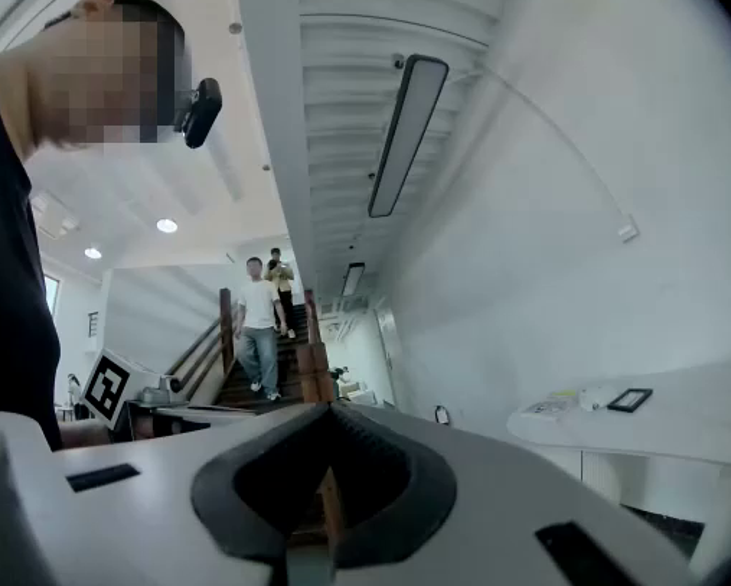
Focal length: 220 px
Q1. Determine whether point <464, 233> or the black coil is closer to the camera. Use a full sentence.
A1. I can't see the black coil here.

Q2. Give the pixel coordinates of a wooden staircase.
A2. <304, 367>

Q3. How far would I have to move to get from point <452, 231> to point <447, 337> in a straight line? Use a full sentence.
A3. Measured point to point, point <452, 231> and point <447, 337> are 0.98 m apart.

